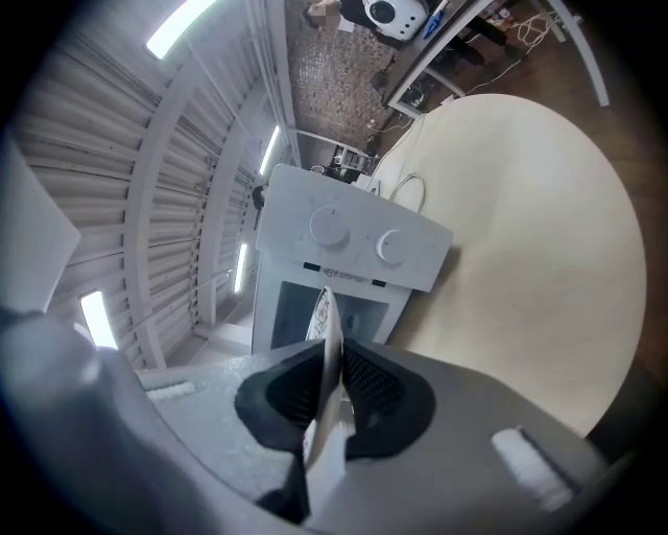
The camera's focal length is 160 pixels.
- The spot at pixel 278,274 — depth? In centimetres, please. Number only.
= 19.1
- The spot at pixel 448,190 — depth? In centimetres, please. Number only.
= 22.6
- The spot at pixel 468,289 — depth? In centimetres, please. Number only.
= 16.3
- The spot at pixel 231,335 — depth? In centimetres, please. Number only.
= 277.0
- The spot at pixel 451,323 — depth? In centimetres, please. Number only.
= 17.3
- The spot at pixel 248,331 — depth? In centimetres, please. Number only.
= 308.3
